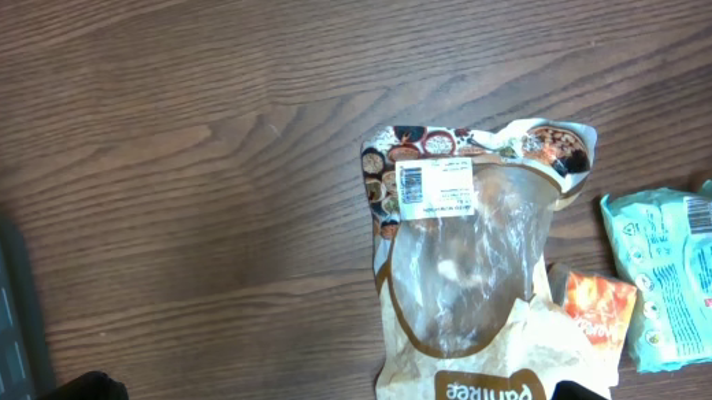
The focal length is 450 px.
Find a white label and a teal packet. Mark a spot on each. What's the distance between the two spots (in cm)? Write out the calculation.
White label: pixel (434, 180), depth ~ 28.6 cm
Teal packet: pixel (663, 222), depth ~ 29.7 cm
Offset in the image plane ~ 16.0 cm
Depth offset = 29.7 - 28.6 = 1.1 cm
Distance = sqrt(offset in the image plane**2 + depth offset**2) = sqrt(16.0**2 + 1.1**2) = 16.0 cm
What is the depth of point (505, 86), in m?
0.312
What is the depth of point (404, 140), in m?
0.300
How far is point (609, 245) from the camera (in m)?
0.318
